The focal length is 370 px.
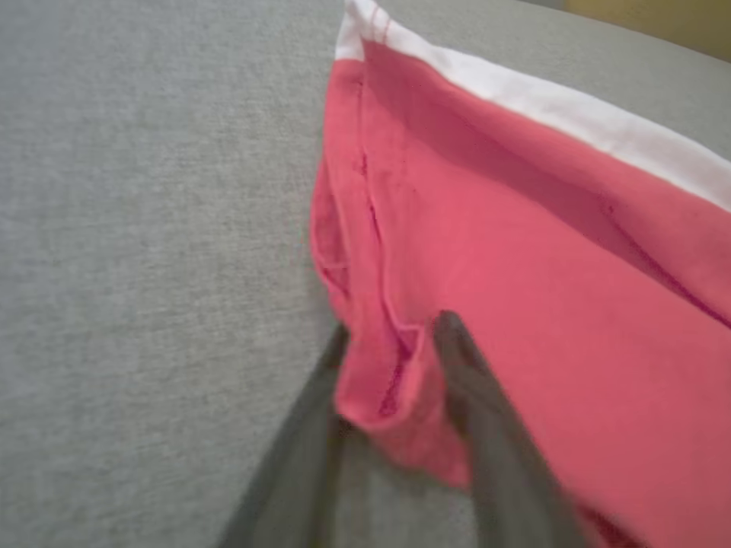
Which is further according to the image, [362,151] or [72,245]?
[362,151]

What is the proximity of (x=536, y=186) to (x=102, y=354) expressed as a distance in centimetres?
13.5

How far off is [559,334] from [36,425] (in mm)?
131

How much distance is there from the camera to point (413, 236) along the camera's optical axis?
11.4 centimetres

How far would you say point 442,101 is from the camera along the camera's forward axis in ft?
0.406

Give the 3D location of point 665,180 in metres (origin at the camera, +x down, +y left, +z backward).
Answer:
(-0.034, -0.108, -0.124)

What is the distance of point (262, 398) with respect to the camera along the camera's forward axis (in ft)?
0.296

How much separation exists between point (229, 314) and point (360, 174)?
0.055m

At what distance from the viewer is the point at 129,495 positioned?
0.077 m

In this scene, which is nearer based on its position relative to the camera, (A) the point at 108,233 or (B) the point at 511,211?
(A) the point at 108,233

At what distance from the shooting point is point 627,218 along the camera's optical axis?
0.119 meters

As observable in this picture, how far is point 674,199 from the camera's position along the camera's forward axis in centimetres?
11.8

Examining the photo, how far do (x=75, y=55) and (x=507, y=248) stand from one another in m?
0.152

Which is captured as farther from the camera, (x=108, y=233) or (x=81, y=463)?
(x=108, y=233)

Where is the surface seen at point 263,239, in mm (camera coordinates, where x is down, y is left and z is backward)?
(-10, 28, -109)

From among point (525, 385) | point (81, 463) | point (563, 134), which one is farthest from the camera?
point (563, 134)

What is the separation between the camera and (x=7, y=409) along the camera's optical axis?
0.079m

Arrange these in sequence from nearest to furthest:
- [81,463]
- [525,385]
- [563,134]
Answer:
[81,463] → [525,385] → [563,134]

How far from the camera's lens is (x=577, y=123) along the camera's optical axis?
0.402ft

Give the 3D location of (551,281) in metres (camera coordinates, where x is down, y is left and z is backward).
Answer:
(0.002, -0.060, -0.115)

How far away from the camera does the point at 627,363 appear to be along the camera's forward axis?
4.16 inches

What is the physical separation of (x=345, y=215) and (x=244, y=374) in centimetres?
4.9

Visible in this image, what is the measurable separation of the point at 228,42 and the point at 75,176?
0.077 m
